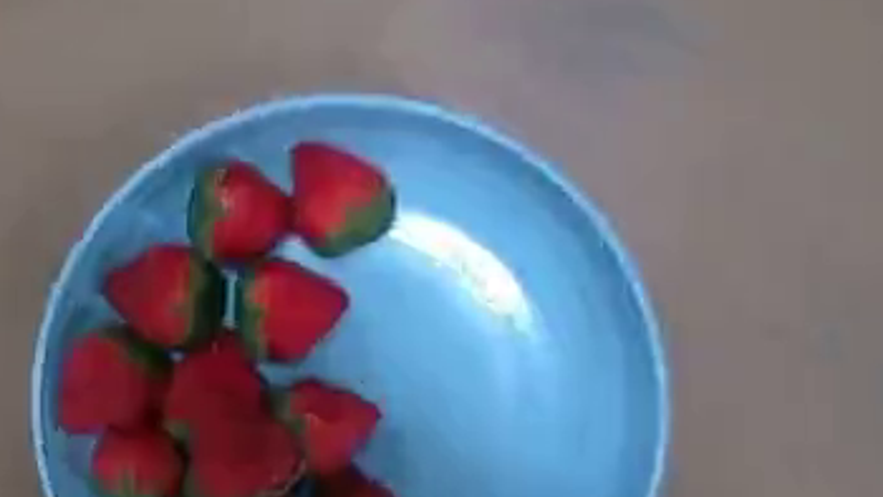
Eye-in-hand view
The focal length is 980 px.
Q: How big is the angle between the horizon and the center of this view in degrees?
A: 86°
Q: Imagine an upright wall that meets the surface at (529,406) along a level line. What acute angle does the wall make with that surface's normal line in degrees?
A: 2°
